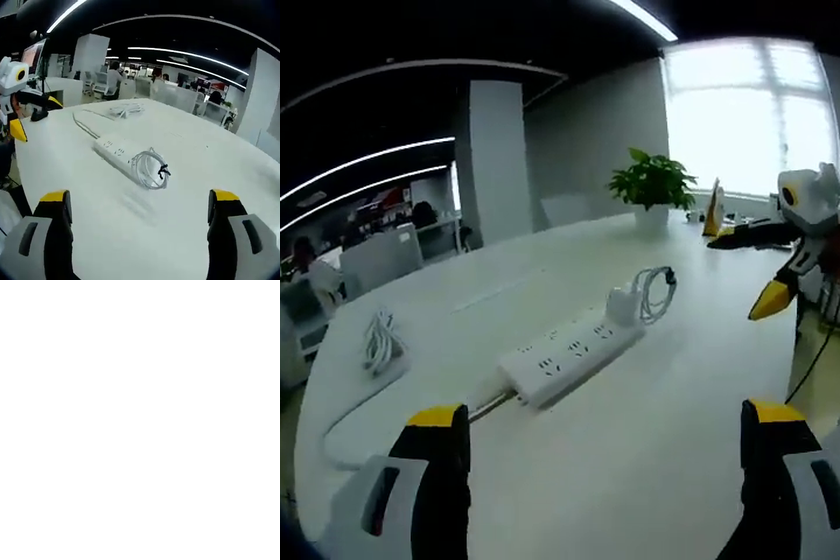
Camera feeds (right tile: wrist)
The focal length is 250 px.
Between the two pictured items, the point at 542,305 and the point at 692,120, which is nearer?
the point at 542,305

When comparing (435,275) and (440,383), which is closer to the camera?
(440,383)

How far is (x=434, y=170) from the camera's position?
4.887m

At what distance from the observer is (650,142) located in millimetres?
2159

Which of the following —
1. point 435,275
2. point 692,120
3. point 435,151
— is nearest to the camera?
point 435,275

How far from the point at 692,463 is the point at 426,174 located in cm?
626.3

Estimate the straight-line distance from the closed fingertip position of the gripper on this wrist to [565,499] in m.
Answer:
0.121

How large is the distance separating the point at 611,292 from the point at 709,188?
7.450 ft

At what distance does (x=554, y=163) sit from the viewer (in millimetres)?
3312

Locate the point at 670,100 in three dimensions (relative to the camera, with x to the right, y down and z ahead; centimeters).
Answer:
(101.8, -185.1, 183.3)

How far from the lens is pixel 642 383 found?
9.92 inches

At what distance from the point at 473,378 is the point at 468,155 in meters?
2.871

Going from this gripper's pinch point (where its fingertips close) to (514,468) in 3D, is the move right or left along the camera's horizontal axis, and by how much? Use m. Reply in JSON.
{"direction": "left", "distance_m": 0.066}

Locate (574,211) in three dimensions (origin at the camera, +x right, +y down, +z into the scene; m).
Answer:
(0.090, -0.469, 1.628)

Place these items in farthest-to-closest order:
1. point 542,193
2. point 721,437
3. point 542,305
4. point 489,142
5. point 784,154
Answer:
1. point 542,193
2. point 489,142
3. point 784,154
4. point 542,305
5. point 721,437

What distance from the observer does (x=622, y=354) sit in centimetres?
30.7

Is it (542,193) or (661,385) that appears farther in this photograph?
(542,193)

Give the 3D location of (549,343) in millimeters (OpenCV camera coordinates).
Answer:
(-15, 80, 305)

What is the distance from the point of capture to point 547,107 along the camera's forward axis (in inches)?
121.03

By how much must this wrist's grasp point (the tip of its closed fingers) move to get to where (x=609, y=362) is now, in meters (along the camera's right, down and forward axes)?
(0.044, 0.048, 0.176)

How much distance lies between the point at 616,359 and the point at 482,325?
9.96 inches

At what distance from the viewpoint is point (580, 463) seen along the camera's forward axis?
0.171m

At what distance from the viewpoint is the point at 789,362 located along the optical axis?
0.672 feet

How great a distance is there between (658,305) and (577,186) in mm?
3020

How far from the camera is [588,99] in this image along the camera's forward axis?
250.6 centimetres

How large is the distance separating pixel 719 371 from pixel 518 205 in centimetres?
296.8

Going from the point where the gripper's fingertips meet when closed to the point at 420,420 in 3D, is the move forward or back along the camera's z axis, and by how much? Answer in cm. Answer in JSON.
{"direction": "back", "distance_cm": 4.2}
